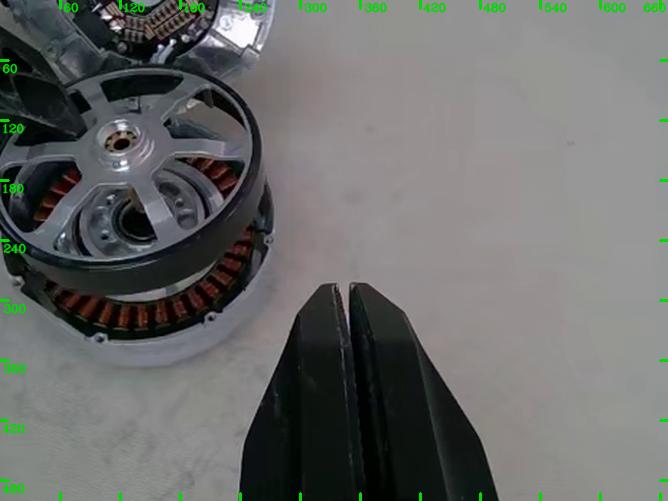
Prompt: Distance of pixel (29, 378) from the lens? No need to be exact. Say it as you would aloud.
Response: eighteen centimetres

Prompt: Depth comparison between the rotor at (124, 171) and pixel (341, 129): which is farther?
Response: pixel (341, 129)

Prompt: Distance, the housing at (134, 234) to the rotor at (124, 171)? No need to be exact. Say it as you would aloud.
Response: two centimetres

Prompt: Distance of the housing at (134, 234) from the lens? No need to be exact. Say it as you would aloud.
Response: sixteen centimetres

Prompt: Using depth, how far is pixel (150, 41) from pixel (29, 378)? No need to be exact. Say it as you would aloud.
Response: twelve centimetres

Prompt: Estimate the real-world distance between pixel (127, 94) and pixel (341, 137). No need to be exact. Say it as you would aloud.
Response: ten centimetres

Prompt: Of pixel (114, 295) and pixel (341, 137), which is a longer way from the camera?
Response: pixel (341, 137)

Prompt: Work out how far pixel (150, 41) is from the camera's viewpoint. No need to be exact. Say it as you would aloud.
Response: twenty centimetres

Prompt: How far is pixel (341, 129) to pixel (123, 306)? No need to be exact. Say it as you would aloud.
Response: thirteen centimetres

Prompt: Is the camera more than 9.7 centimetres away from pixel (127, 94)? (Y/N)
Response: Y

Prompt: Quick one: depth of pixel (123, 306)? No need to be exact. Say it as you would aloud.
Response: seventeen centimetres

